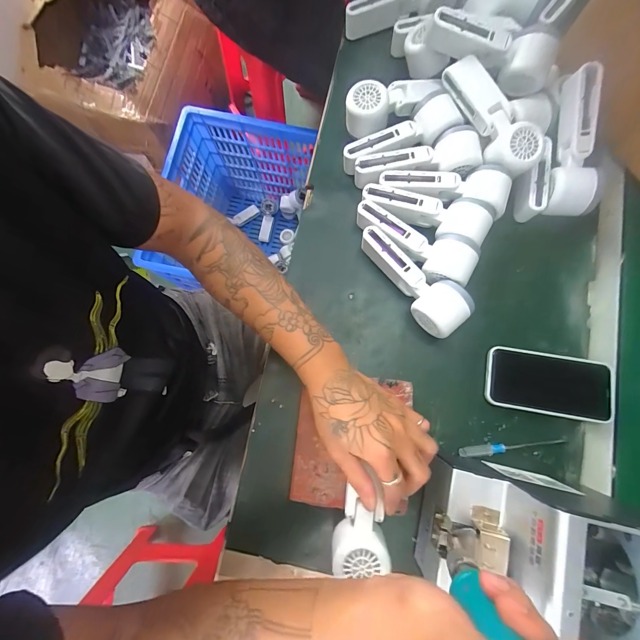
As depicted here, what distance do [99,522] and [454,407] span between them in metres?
1.198

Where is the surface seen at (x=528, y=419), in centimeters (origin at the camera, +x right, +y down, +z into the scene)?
(26.1, 12.5, 39.1)

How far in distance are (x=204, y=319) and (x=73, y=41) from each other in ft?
4.529

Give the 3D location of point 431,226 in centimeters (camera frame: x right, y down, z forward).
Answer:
(15.3, -12.9, 43.0)

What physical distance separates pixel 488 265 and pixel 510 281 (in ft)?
0.123

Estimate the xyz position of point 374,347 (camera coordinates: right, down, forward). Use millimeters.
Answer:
(71, 36, 410)

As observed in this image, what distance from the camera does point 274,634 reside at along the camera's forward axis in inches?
9.33

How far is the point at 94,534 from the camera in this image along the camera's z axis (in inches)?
38.37

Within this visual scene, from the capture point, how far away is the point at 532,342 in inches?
15.92

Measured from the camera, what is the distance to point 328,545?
0.379m

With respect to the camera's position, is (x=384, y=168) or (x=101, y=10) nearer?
(x=384, y=168)

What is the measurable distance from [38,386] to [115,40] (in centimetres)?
146.6

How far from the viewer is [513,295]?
1.376 ft

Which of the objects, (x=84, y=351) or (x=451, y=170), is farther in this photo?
(x=451, y=170)

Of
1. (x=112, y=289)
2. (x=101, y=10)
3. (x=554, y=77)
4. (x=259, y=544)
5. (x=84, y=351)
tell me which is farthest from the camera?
(x=101, y=10)

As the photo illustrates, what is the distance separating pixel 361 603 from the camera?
0.219 m

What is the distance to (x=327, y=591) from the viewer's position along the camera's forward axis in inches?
9.56

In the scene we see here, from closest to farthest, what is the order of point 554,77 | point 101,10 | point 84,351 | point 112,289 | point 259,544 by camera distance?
1. point 84,351
2. point 112,289
3. point 259,544
4. point 554,77
5. point 101,10

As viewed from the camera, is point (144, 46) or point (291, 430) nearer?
point (291, 430)

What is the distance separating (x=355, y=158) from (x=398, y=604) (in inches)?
17.87

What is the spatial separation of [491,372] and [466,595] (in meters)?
0.252

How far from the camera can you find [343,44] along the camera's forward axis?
1.633 feet

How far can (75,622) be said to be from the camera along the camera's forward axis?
25.8 centimetres
